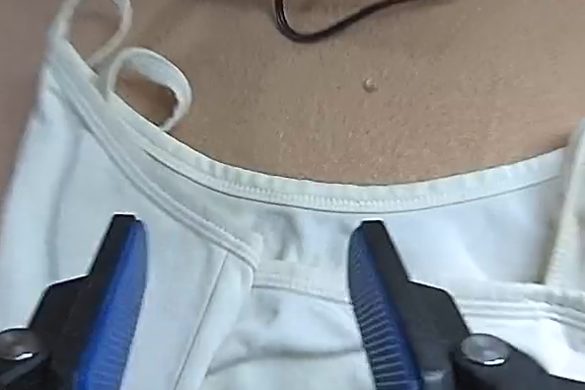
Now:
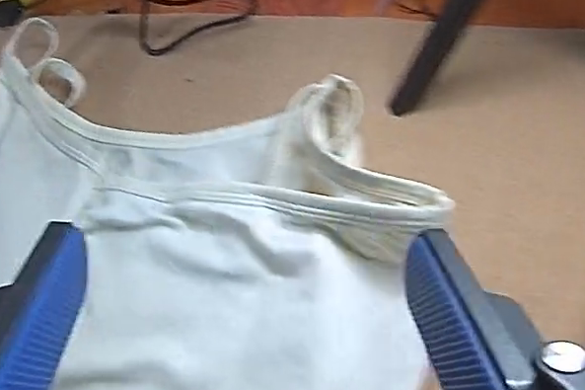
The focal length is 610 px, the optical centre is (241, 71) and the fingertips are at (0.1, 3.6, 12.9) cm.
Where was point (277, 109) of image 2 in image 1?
[525, 143]
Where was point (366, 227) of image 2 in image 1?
out of view
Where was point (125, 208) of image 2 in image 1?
[305, 323]
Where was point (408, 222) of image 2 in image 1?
out of view
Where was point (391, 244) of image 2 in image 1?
out of view
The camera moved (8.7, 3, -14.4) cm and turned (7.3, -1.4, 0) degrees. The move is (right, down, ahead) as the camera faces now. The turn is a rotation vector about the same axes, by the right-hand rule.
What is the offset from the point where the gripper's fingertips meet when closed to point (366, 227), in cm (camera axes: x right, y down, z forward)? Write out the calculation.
Same point in image 1: out of view, so can't triangulate
Estimated depth ≈ 26.1 cm
Right of the camera ≈ 5.6 cm
Down from the camera ≈ 6.9 cm
From the fingertips = (right, down, depth) - fingertips = (5.6, 6.9, 26.1) - (0.1, 3.6, 12.9) = (5.5, 3.3, 13.2) cm
Would closing now pinch that exact spot? no
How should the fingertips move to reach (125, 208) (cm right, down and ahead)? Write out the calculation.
Same point in image 1: (305, 323)
Lens distortion: noticeable, but triangulation still works here
Without the rotation = (305, 323) rotated by (-7.3, 1.4, 0) degrees = (325, 421)
Shift in y = 421 - 208 = 213 px
Pixels from centre = 421 - 71 = 350 px
Depth = (focal length * move down - pixels from centre * move ahead) / shift = (610 * 3 - 350 * (-14.4)) / 213 = (1830 - (-5040)) / 213 = 6870 / 213 = 32.3 cm
Right of the camera ≈ -6.3 cm
Down from the camera ≈ 7.5 cm
From the fingertips = (right, down, depth) - fingertips = (-6.3, 7.5, 32.3) - (0.1, 3.6, 12.9) = (-6.4, 3.9, 19.4) cm
Would closing now pinch that exact spot? no
